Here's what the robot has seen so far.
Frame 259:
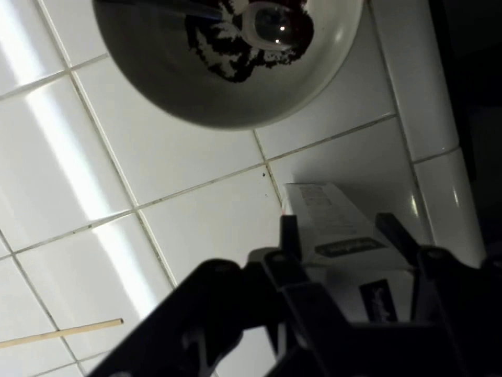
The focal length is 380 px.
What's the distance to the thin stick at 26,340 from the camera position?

Approximately 0.349 m

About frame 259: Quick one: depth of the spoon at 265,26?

Approximately 0.247 m

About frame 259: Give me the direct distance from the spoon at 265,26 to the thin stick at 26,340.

Approximately 0.333 m

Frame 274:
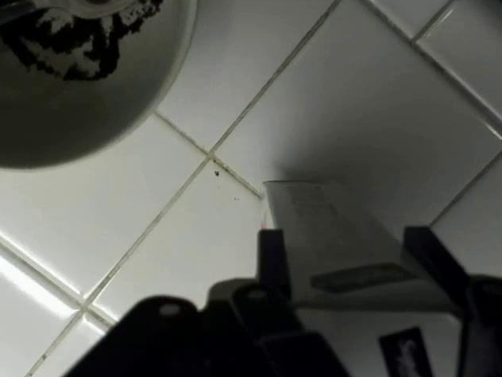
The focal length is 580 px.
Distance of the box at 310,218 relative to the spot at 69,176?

Approximately 0.147 m

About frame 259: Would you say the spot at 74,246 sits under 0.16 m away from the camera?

No

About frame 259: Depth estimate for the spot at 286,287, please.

Approximately 0.103 m

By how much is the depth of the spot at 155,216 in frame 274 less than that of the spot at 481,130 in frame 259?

0.755 m

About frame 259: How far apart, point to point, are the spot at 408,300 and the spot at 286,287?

Approximately 0.054 m

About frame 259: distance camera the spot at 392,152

Approximately 0.285 m

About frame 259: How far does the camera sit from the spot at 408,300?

Approximately 0.130 m

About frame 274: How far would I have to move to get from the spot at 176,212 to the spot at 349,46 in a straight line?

Approximately 0.120 m

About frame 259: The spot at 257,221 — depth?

Approximately 0.306 m

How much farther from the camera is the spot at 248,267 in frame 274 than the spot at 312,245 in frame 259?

0.164 m

